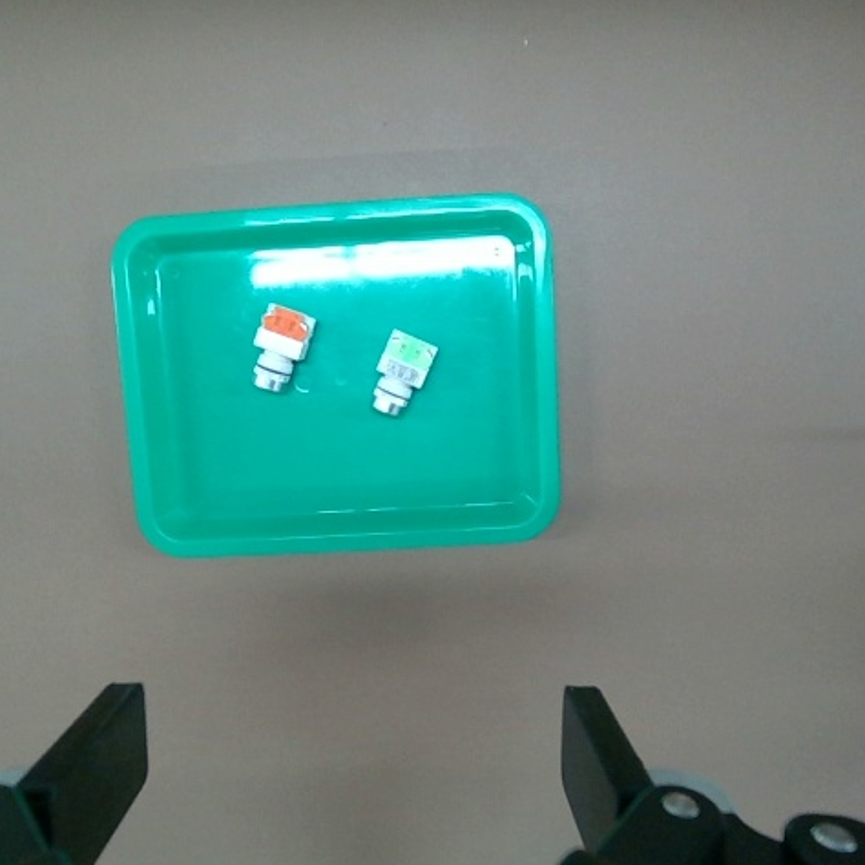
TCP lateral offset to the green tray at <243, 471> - 4.7 inches left
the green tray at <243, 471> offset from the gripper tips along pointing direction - 16.3 inches
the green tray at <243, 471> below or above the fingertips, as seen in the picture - above
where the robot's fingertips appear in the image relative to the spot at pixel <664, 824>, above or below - above
